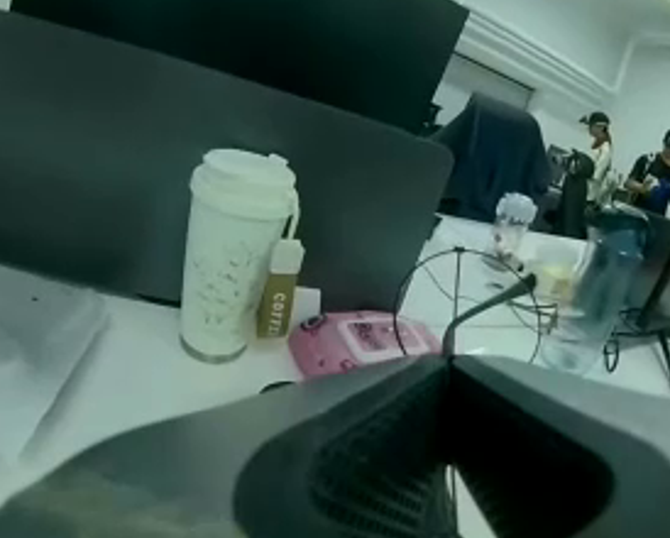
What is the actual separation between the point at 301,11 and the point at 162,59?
210 mm

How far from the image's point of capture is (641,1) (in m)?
2.116

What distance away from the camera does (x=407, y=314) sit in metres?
0.545

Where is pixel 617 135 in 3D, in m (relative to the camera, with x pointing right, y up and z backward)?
(2.700, 1.172, -2.707)

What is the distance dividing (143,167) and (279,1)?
0.858 ft

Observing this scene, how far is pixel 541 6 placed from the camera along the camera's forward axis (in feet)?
7.746

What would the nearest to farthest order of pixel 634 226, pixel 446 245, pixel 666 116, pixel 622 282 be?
pixel 634 226 → pixel 622 282 → pixel 446 245 → pixel 666 116

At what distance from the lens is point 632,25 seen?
244.4 cm

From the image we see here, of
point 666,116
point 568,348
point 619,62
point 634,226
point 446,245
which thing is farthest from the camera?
point 619,62

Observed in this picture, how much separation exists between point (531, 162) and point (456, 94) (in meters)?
2.098

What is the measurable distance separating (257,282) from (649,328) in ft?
1.652

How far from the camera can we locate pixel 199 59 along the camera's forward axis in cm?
41.4

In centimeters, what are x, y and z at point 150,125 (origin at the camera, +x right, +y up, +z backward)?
(-17.3, 11.9, -31.7)

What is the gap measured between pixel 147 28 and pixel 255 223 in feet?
1.020

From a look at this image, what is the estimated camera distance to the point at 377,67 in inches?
18.29

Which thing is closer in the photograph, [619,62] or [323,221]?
[323,221]

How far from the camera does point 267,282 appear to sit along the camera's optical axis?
325mm

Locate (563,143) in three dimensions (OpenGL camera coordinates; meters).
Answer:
(2.257, 1.179, -3.042)

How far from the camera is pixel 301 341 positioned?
40.4cm

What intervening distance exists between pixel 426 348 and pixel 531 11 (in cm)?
341.9

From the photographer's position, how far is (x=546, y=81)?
2649mm

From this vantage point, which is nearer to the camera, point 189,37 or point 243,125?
point 243,125

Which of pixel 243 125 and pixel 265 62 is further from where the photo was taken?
pixel 265 62
